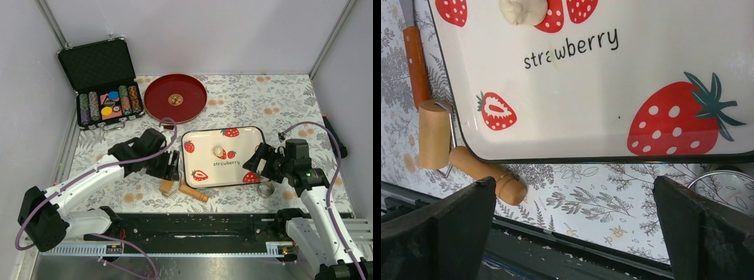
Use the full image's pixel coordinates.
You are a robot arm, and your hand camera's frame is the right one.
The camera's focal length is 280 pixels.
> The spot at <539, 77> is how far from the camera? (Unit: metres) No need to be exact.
Looking through the camera, the spot at <539, 77> is about 0.29m away.
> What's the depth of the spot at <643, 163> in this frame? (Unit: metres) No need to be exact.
The estimated depth of the spot at <643, 163> from the camera is 0.24m.
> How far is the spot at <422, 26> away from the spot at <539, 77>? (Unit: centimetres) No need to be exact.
In the real scene, the spot at <422, 26> and the spot at <539, 77> are separated by 22cm, point to point.
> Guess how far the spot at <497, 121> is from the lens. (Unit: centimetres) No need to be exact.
The spot at <497, 121> appears at a camera distance of 34cm.
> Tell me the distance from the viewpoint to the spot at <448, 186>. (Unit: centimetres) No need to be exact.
The spot at <448, 186> is at a depth of 46cm.
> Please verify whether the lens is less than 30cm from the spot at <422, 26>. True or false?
false
